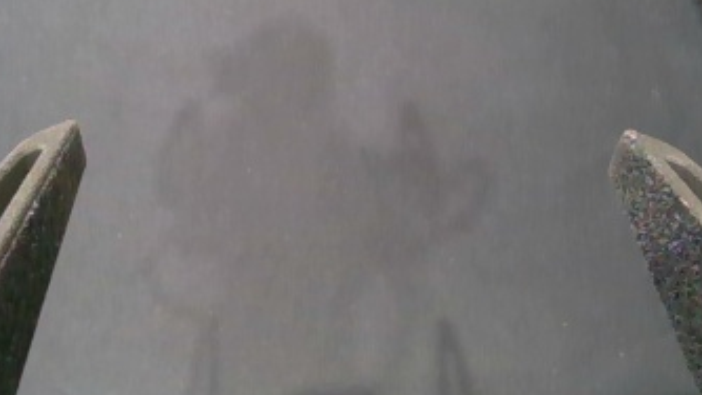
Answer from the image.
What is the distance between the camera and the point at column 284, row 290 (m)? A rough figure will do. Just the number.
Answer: 0.32
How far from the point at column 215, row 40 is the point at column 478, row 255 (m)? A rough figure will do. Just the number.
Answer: 0.17
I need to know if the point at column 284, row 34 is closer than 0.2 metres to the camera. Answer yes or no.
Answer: no
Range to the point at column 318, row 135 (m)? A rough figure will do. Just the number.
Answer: 0.34
